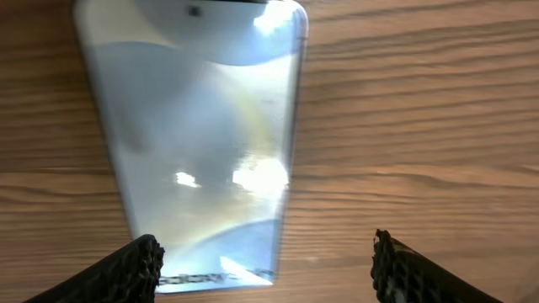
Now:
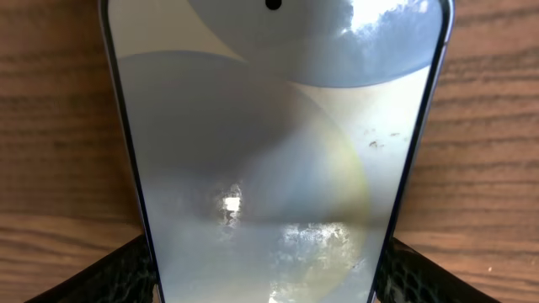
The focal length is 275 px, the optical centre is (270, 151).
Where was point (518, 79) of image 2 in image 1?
[340, 59]
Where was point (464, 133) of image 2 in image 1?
[314, 95]
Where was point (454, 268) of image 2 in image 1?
[328, 190]
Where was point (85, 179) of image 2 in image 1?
[48, 142]
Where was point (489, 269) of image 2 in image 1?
[349, 188]
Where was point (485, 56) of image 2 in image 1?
[317, 45]
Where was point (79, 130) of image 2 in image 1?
[40, 104]
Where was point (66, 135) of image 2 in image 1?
[29, 109]
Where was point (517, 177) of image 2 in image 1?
[354, 123]
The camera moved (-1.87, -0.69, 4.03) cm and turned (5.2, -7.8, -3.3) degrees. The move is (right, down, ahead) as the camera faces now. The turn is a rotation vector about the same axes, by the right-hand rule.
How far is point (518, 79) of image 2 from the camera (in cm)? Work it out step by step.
In image 1: (340, 59)
Lens distortion: small
With the camera's turn undone = (340, 59) rotated by (-5.2, 7.8, 3.3) degrees = (384, 88)
Shift in x = 384 - 518 = -134 px
Pixels from centre = 384 - 270 = 114 px
Depth = (focal length * move right - pixels from centre * move ahead) / shift = (275 * (-1.87) - 114 * 4.03) / (-134) = (-514.25 - 459.42) / (-134) = -973.67 / (-134) = 7.3 cm
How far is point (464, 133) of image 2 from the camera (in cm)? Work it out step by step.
In image 1: (314, 95)
Lens distortion: small
With the camera's turn undone = (314, 95) rotated by (-5.2, 7.8, 3.3) degrees = (355, 123)
Shift in x = 355 - 464 = -109 px
Pixels from centre = 355 - 270 = 85 px
Depth = (focal length * move right - pixels from centre * move ahead) / shift = (275 * (-1.87) - 85 * 4.03) / (-109) = (-514.25 - 342.55) / (-109) = -856.8 / (-109) = 7.9 cm
